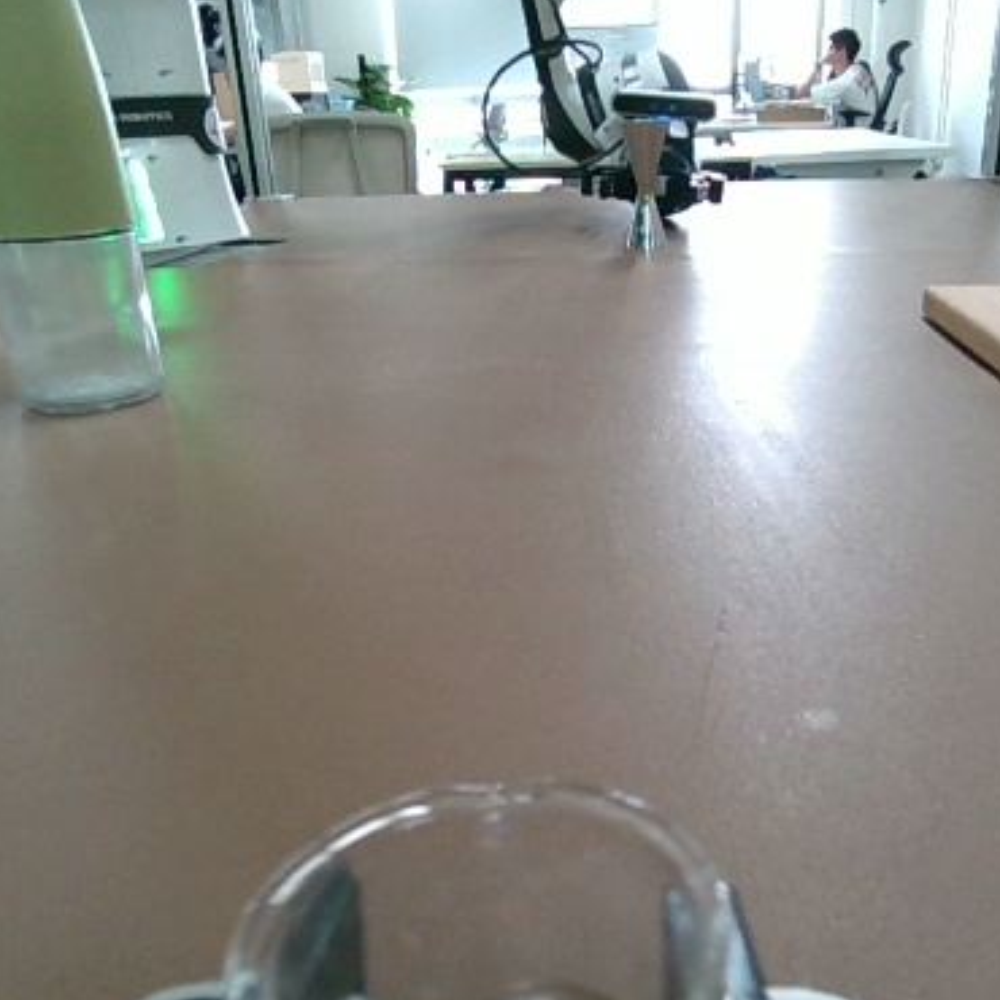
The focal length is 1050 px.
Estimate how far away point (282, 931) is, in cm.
13.8
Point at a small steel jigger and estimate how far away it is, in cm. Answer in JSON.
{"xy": [647, 136], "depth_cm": 100.0}
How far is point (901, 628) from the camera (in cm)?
28.1
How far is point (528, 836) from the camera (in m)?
0.144
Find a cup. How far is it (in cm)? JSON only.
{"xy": [471, 987], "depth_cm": 14.4}
